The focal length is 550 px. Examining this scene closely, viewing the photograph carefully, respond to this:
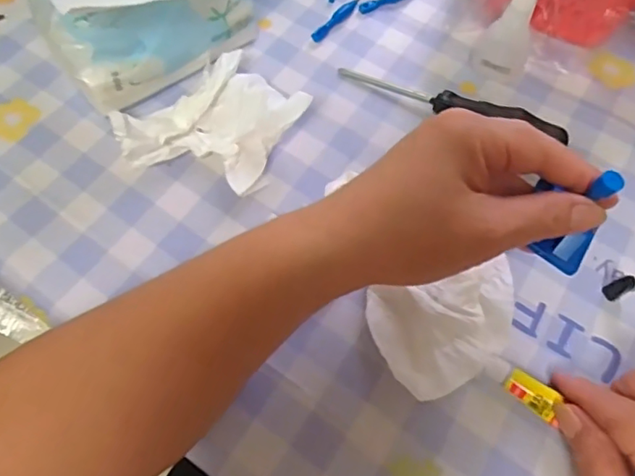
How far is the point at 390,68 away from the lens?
40.0 centimetres

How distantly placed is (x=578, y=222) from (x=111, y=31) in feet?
0.974

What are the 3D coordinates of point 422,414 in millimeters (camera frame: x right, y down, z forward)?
(55, 91, 302)

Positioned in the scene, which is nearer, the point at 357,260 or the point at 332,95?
the point at 357,260

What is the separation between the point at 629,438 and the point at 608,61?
11.15 inches

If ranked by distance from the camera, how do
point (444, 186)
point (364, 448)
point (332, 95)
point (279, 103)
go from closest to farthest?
point (444, 186) → point (364, 448) → point (279, 103) → point (332, 95)

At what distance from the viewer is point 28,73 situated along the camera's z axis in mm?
382

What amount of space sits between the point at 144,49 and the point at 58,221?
0.125 meters

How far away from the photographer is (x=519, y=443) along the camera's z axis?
301 mm

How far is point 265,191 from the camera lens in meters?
0.352

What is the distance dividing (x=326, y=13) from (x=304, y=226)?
25.9 cm

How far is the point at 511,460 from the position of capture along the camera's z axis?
11.68 inches

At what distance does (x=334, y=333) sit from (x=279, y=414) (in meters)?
0.052

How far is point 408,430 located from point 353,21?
11.65 inches

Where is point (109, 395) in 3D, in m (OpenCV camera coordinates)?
(-0.089, 0.066, 0.239)

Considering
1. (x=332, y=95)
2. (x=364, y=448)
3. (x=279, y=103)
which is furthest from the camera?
(x=332, y=95)

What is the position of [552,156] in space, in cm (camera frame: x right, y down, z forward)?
(10.2, -3.6, 24.0)

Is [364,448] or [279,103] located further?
[279,103]

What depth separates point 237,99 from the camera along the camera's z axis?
1.195 ft

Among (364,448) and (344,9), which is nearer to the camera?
(364,448)

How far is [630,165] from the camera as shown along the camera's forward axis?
37.0 cm

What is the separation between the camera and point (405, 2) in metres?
0.430

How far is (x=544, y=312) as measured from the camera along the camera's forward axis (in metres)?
0.328
